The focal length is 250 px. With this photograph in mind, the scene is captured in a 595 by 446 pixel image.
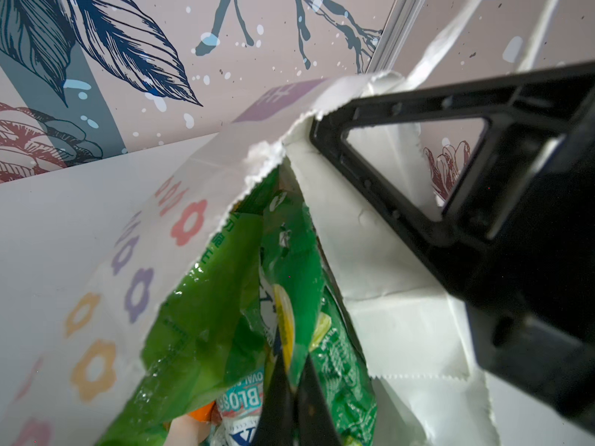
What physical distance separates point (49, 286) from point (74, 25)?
0.295m

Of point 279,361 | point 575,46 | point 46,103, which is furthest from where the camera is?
point 575,46

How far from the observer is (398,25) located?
1.759ft

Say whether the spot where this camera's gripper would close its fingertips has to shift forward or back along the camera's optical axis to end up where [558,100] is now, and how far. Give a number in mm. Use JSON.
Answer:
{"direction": "back", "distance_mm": 37}

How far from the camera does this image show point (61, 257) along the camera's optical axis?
31.4cm

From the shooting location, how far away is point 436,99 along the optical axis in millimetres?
72

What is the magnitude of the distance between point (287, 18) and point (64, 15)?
311 mm

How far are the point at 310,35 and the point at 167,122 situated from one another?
0.307m

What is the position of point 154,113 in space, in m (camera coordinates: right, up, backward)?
(-0.242, 0.174, -0.415)

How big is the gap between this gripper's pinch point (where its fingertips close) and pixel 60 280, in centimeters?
35.6

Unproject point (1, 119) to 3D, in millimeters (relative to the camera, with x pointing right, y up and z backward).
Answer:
(-384, 125, -312)

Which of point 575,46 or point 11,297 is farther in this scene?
point 575,46

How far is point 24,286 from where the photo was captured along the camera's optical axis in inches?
11.42

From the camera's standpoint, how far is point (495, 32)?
42.1 cm

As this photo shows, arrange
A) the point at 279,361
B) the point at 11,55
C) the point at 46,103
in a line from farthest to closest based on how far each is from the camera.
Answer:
the point at 46,103 > the point at 11,55 > the point at 279,361

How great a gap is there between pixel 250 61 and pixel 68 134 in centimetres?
31.0

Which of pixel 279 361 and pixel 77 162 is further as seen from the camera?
pixel 77 162

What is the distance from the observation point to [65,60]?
30.6cm

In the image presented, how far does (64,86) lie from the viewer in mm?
324

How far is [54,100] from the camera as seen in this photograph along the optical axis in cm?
32.7

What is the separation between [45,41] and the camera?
0.936 ft

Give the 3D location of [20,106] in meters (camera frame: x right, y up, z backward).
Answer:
(-0.360, 0.141, -0.313)

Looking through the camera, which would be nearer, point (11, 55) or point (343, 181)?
point (343, 181)

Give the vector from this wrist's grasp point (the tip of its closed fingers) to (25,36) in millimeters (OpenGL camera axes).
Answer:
(-307, 248, -178)

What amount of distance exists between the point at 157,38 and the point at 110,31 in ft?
0.180

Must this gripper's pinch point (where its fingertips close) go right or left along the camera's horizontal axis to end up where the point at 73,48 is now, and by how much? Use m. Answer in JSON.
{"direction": "left", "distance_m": 0.279}

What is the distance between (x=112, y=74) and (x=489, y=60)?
2.003 ft
